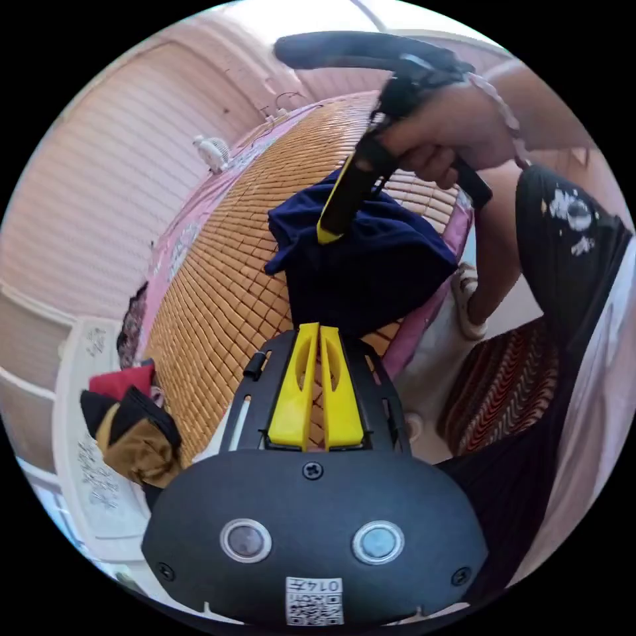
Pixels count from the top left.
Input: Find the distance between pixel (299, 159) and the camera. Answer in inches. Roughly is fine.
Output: 19 inches
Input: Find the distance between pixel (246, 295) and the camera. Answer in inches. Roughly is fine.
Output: 15 inches
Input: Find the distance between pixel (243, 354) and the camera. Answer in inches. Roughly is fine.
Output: 13 inches
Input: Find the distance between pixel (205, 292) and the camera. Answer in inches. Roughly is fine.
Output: 19 inches
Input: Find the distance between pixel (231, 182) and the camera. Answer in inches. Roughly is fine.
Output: 28 inches
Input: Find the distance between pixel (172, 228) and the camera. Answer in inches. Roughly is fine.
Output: 43 inches
